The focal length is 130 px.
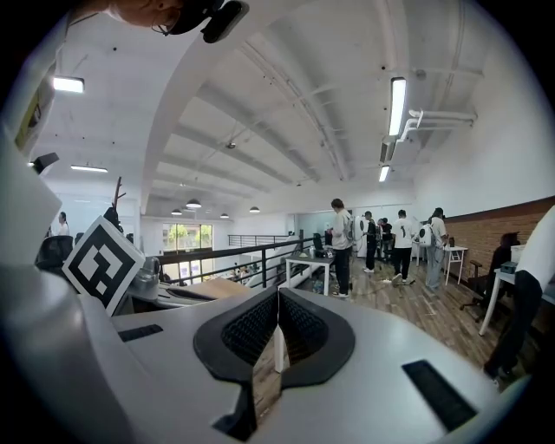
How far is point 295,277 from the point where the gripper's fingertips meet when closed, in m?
3.153

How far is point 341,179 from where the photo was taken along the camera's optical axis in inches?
206.24

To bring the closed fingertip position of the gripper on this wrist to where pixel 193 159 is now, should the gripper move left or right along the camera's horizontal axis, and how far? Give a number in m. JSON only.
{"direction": "left", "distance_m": 2.609}

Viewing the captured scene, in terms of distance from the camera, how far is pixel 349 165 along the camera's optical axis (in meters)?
4.207

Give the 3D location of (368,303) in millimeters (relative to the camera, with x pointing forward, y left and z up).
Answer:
(1713, -1495, -1350)

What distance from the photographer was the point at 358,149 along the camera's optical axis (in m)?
3.180

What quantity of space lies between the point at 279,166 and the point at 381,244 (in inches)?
193.11

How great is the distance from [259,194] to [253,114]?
15.326ft

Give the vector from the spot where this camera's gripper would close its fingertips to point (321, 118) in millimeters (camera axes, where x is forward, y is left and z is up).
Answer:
(2013, -840, 2123)

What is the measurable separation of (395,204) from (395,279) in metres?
3.275

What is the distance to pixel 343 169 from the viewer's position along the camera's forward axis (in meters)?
4.282

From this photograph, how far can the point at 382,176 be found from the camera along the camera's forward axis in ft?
11.335

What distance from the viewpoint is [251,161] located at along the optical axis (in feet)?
12.974

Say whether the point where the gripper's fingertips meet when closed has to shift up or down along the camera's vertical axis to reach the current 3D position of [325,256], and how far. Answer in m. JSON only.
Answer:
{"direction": "down", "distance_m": 0.544}

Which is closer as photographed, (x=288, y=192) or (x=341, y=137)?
(x=341, y=137)

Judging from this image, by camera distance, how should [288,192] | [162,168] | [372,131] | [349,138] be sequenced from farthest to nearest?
[288,192], [162,168], [349,138], [372,131]

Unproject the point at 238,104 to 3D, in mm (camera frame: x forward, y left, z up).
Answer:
(1868, 768, 2191)

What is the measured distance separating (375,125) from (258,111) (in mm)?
2548

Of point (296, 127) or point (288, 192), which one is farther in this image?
point (288, 192)

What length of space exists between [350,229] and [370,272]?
2.278m

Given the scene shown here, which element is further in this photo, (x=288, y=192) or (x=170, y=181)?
(x=288, y=192)

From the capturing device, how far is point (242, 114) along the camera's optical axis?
207.8 cm

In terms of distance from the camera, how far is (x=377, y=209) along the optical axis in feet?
14.848

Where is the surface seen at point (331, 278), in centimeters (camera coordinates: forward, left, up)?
(301.1, -132.0, -142.9)

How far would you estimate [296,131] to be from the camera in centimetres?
274.4

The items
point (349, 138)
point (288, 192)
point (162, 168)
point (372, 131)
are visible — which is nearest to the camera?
point (372, 131)

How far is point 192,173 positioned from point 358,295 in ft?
18.921
